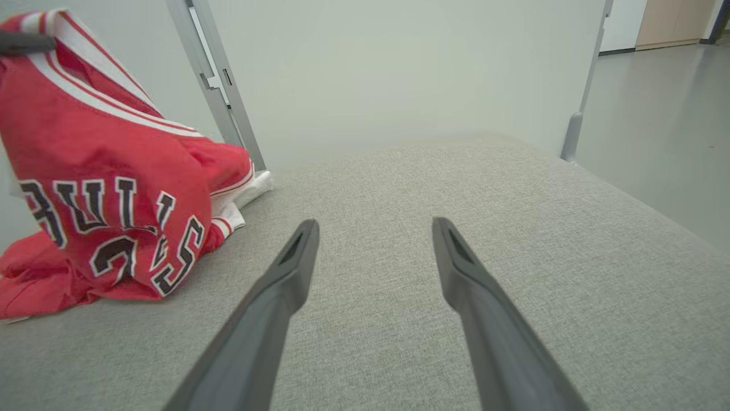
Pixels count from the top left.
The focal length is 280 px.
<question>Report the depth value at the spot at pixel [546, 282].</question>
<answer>Depth: 0.220 metres.</answer>
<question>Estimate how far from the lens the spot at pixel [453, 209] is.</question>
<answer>The spot at pixel [453, 209] sits about 0.303 metres away.</answer>
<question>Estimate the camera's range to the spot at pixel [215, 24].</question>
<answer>It's about 0.586 metres away.</answer>
